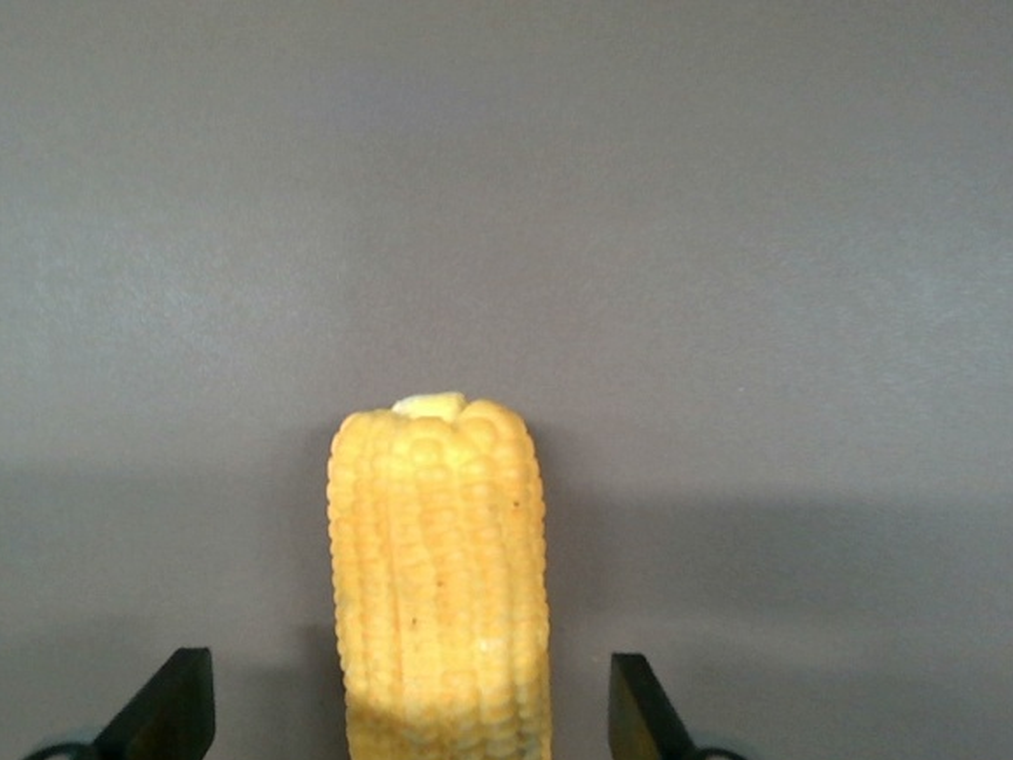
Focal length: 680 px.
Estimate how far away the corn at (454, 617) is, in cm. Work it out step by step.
Physical size ≈ 4.7 cm
Edge pixels: (336, 621), (547, 614)
Apparent size = √((547 − 336)² + (621 − 614)²) = 211 px
Distance = focal length × physical size ÷ apparent size = 680 × 4.7 ÷ 211 = 15.1 cm
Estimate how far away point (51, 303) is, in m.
0.187
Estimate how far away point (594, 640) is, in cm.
18.5
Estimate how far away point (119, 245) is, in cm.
18.6
